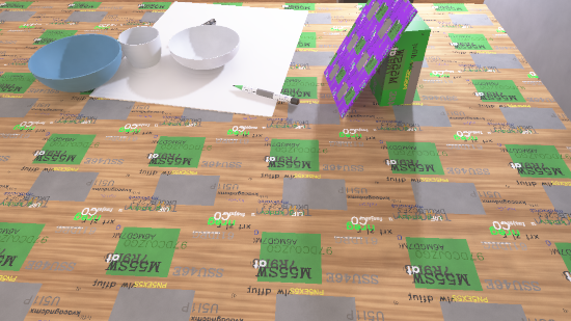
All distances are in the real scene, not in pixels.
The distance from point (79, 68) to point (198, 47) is 25.1 centimeters.
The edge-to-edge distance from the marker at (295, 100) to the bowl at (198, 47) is 5.4 centimeters.
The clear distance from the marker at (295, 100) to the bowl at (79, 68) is 22.3 centimeters.
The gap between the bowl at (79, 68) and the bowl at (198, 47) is 9.0 centimeters.
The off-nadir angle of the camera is 46°.
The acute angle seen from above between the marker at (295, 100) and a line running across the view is 24°.
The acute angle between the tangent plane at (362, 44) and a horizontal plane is 63°.
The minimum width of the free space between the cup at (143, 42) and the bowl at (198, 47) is 1.9 centimeters.
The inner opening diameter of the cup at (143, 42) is 7.9 centimeters.
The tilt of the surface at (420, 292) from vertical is 90°.
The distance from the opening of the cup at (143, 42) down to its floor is 5.7 centimeters.
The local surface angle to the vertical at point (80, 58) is 47°.
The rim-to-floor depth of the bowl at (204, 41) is 4.5 centimeters.
